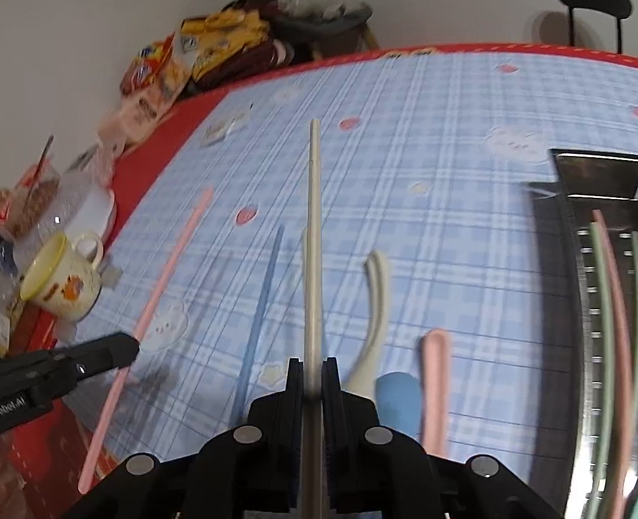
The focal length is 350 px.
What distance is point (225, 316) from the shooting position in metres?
0.28

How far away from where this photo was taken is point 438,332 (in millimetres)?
188

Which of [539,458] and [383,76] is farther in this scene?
[383,76]

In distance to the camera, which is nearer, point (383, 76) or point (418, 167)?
point (418, 167)

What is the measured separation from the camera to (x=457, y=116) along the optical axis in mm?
323

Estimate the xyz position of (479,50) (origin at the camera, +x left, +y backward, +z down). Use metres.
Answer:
(-0.233, -0.399, -0.305)

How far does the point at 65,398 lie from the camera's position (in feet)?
0.98

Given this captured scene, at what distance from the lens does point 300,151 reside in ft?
1.26

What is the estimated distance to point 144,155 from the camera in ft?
1.99

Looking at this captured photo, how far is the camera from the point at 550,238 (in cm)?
20.9

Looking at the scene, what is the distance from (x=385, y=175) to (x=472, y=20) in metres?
1.05

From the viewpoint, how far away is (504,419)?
0.16 meters

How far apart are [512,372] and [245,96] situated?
587 millimetres

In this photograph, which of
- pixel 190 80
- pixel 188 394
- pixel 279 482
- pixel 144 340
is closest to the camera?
pixel 279 482

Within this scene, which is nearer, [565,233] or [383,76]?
[565,233]

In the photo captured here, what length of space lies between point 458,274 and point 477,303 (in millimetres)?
26

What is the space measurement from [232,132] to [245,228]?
0.747ft

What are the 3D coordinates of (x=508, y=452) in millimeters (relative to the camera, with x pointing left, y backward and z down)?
(-104, -146, 102)

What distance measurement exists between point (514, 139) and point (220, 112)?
48.2cm

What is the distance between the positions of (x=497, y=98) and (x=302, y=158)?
23.2 centimetres

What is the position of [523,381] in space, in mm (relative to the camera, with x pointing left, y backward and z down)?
(-118, -166, 68)

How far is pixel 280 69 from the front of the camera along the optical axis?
796 mm

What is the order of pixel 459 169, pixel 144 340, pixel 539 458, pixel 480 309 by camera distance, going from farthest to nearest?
pixel 144 340 → pixel 459 169 → pixel 480 309 → pixel 539 458
